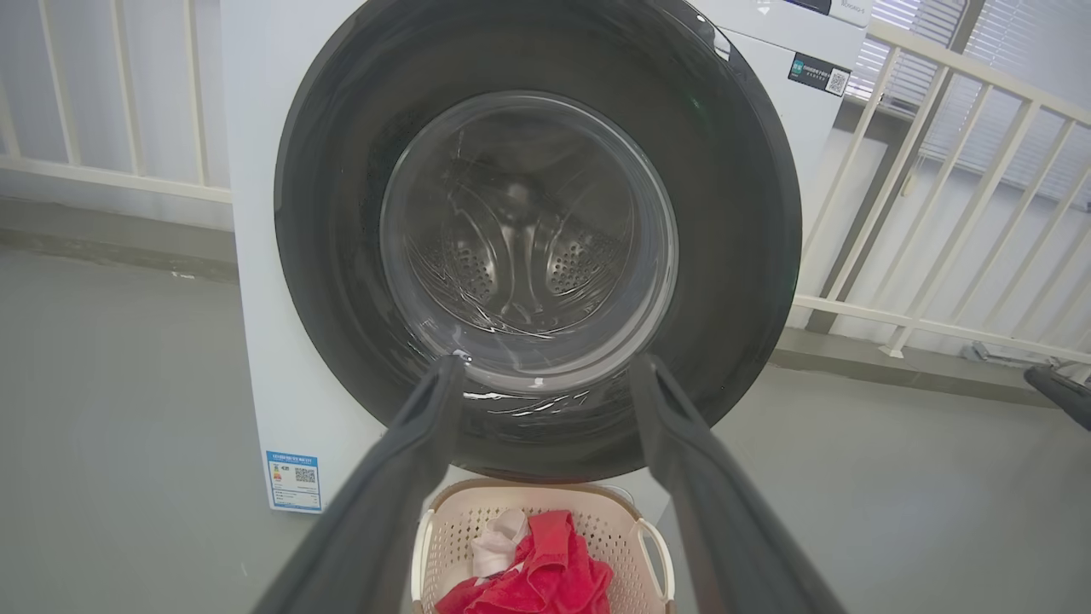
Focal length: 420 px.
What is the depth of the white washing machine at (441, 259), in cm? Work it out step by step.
Actual size ≈ 56.0 cm
Edge pixels: (239, 259), (798, 259)
Size in the image = 798 − 239 = 559 px
Depth = focal length × actual size ÷ size in the image = 420 × 56.0 ÷ 559 = 42.1 cm
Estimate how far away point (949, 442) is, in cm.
126.1
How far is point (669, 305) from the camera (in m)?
0.45
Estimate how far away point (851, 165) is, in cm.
143.3
